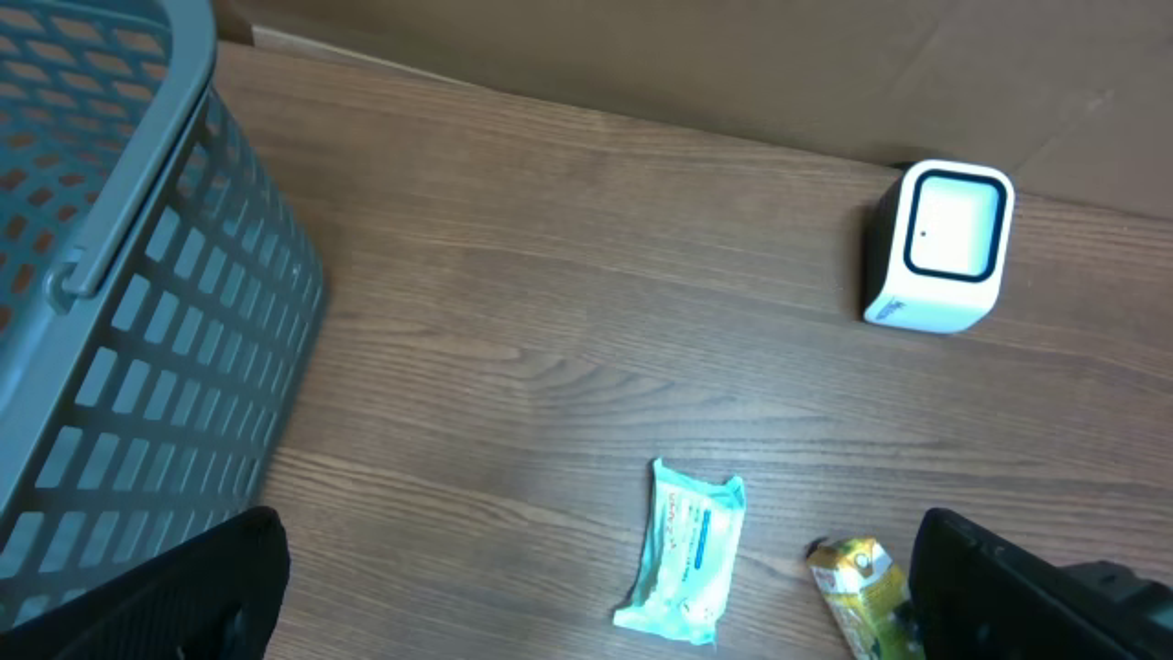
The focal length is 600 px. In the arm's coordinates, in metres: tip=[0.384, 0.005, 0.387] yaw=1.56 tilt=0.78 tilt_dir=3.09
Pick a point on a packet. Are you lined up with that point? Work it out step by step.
Packet: pixel (673, 611)
Spot straight below the gripper: (567, 533)
Gap right in the image ≈ 0.079 m
Gap up in the image ≈ -0.052 m
Image right, in the arm's axes = (cos(yaw), sin(yaw)) = (cos(1.56), sin(1.56)) = (0.011, 1.000)
Image up, in the arm's axes = (-sin(yaw), cos(yaw)) = (-1.000, 0.011)
Move = gap right · image right + gap up · image up = 0.079 · (0.011, 1.000) + (-0.052) · (-1.000, 0.011) = (0.053, 0.078) m
Goal = tip + move = (0.384, 0.005) + (0.053, 0.078) = (0.437, 0.083) m
Length of the move = √(0.053² + 0.078²) = 0.094 m
Lined up (within 0.02 m)? 0.094 ≥ 0.02, so no
